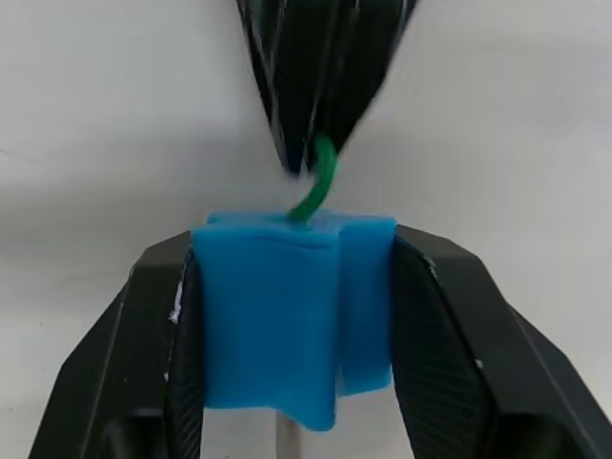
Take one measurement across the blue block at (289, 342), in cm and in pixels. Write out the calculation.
Actual size: about 3.0 cm
Endpoints: (286, 413), (295, 224)
Size in the image = sqrt((295 - 286)^2 + (413 - 224)^2) = 189 px
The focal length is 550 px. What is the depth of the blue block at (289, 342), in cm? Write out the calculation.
Distance from the camera = focal length * actual size / size in the image = 550 * 3.0 / 189 = 8.7 cm
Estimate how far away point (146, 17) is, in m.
0.099
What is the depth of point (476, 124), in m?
0.101
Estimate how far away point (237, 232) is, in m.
0.081
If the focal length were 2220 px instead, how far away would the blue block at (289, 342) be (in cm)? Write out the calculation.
Distance from the camera = focal length * actual size / size in the image = 2220 * 3.0 / 189 = 35.2 cm
